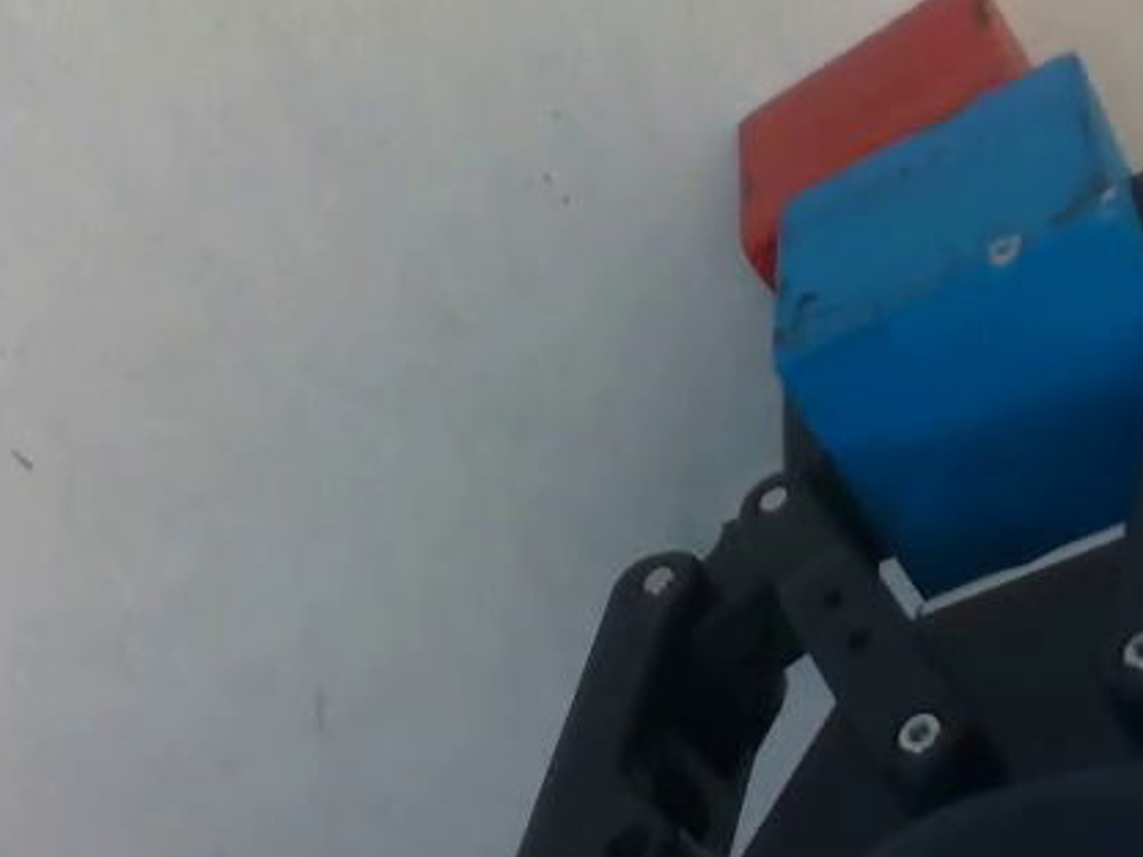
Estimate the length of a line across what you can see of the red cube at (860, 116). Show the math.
True span ≈ 5.4 cm
Opposite edges: (739, 220), (994, 3)
Span in pixels = √((994 - 739)² + (220 - 3)²) = 335 px
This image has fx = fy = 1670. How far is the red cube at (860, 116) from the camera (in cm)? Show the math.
Depth = focal length · true span / span in pixels = 1670 · 5.4 / 335 = 26.9 cm
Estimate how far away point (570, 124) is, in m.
0.30
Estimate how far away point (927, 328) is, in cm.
20.0
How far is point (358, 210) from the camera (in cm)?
31.1
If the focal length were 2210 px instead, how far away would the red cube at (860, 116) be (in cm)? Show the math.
Depth = focal length · true span / span in pixels = 2210 · 5.4 / 335 = 35.6 cm
